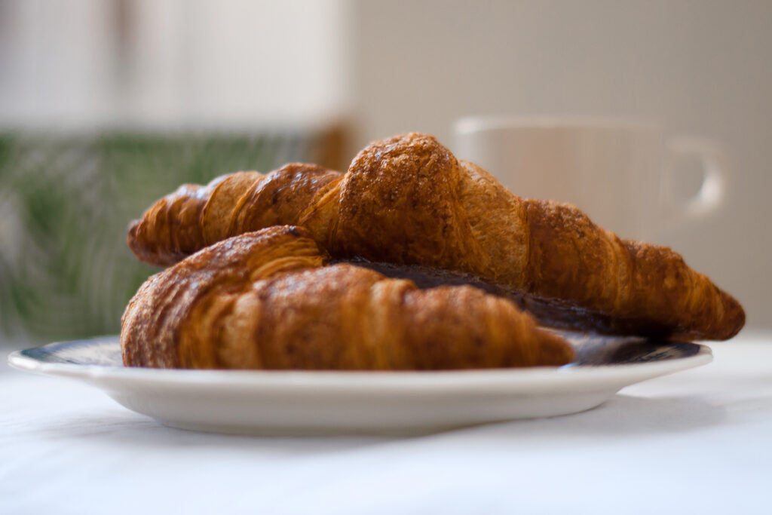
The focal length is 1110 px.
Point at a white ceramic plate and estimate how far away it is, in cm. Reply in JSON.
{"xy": [359, 387], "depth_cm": 26.3}
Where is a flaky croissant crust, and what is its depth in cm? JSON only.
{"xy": [452, 235], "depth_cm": 33.3}
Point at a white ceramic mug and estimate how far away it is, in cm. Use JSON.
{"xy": [598, 168], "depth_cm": 53.3}
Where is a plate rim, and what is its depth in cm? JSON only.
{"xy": [364, 378], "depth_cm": 26.4}
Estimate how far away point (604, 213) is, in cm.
53.3
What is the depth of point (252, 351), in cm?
29.0
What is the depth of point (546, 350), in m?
0.29
